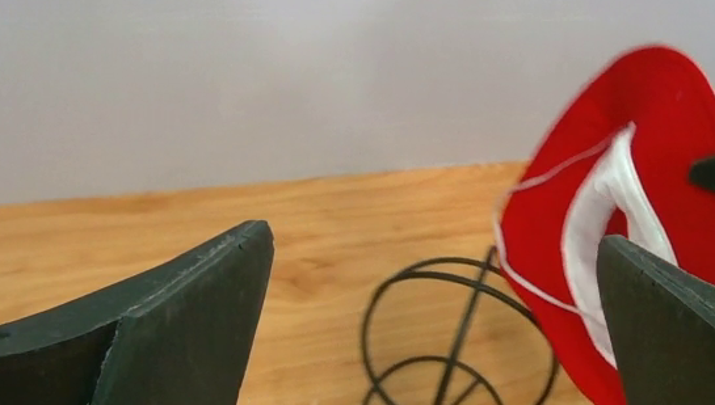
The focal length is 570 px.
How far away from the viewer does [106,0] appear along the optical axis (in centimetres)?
53.2

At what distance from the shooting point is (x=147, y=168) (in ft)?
2.260

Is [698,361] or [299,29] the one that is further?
[299,29]

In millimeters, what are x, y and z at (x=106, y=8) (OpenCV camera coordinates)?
(-225, -177, 538)

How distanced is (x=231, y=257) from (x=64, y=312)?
3.8cm

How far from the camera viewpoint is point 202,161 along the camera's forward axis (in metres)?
0.695

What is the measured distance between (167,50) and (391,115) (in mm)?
260

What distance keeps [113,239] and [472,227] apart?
0.417 metres

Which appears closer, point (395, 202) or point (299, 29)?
point (299, 29)

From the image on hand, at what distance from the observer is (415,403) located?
0.563 metres

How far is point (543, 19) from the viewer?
625mm

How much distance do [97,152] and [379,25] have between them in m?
0.338

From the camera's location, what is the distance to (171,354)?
4.00 inches

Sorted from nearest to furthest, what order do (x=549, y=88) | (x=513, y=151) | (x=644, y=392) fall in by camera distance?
(x=644, y=392) < (x=549, y=88) < (x=513, y=151)

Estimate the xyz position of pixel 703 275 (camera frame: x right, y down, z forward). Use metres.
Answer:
(0.177, 0.038, 0.270)

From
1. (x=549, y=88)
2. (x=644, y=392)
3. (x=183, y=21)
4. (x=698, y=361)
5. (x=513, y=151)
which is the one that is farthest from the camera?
(x=513, y=151)

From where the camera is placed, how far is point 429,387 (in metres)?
0.574

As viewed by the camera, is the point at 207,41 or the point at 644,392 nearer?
the point at 644,392

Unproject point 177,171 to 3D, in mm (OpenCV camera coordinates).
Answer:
(-208, -38, 700)

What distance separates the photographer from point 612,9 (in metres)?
0.632

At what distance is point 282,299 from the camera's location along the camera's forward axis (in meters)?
0.631

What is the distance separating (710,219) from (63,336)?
285mm

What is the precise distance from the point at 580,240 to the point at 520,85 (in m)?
0.410
